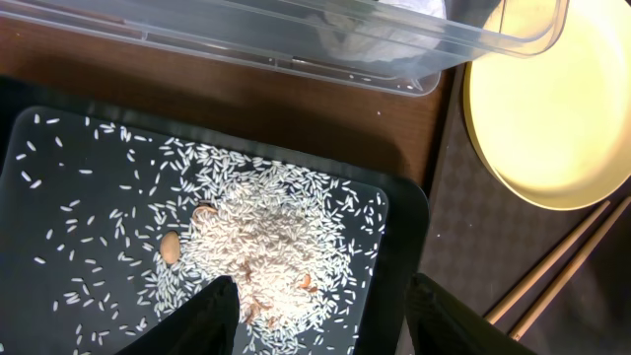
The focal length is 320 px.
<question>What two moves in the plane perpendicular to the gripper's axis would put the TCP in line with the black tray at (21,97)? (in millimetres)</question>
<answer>It's 166 mm to the left and 35 mm up in the gripper's frame.</answer>
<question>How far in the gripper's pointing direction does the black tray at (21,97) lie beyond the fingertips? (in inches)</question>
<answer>Something like 4.3 in.</answer>
